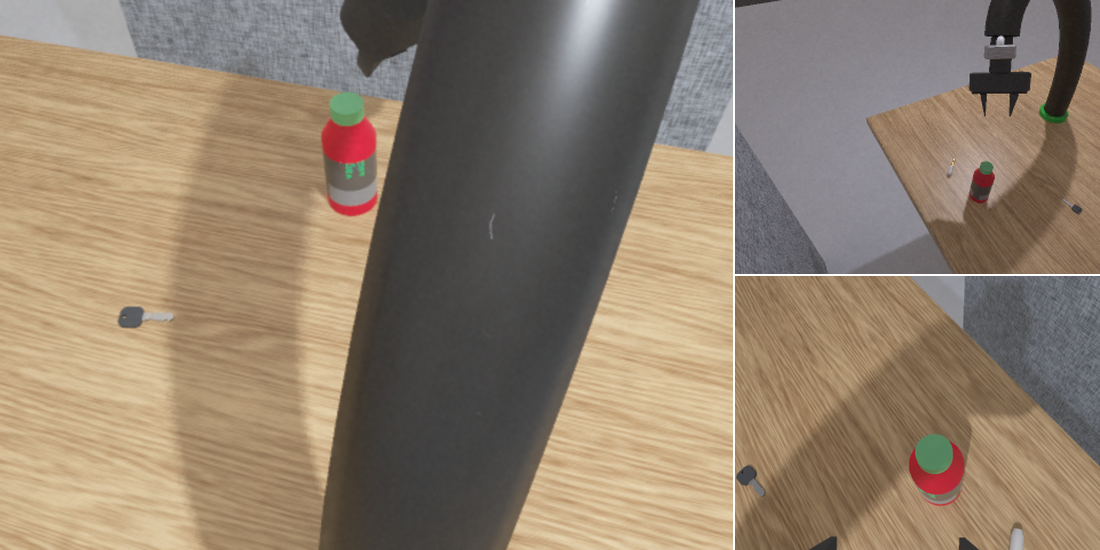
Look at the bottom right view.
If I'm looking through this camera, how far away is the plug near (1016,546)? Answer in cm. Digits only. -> 29.9
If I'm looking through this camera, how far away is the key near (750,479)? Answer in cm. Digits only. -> 37.2
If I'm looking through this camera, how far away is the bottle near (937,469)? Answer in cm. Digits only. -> 23.3
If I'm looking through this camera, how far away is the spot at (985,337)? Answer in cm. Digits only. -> 113.4
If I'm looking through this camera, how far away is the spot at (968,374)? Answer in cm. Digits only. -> 40.5
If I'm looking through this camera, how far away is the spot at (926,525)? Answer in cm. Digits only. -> 32.9
